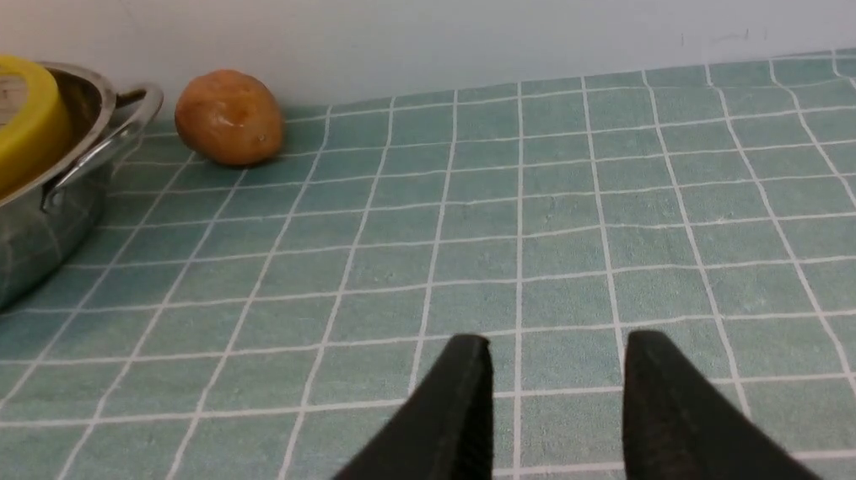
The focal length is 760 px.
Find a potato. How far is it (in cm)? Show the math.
Pixel: (229, 118)
Endpoints: (214, 160), (250, 75)
Span in the image = √((250 - 214)² + (160 - 75)²) = 92 px
Real span ≈ 6.2 cm
Depth = focal length × real span / span in the image = 760 × 6.2 / 92 = 51.2 cm
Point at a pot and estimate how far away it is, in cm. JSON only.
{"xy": [23, 227], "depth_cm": 39.2}
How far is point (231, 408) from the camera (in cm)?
33.8
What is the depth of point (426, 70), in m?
0.577
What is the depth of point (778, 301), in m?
0.359
